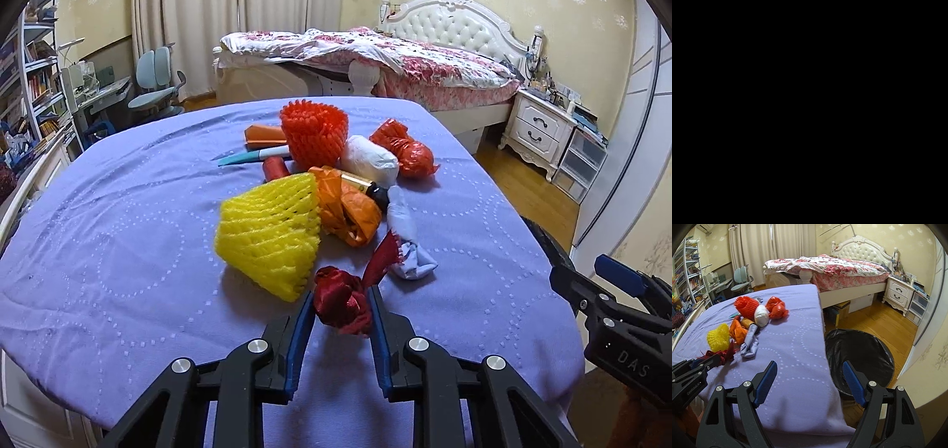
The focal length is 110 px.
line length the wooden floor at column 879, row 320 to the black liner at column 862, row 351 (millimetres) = 1110
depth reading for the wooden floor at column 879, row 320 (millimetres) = 1204
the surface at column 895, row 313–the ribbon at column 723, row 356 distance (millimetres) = 2030
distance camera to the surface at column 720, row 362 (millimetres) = 132
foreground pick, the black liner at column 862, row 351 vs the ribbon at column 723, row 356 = ribbon
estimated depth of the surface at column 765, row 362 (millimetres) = 168
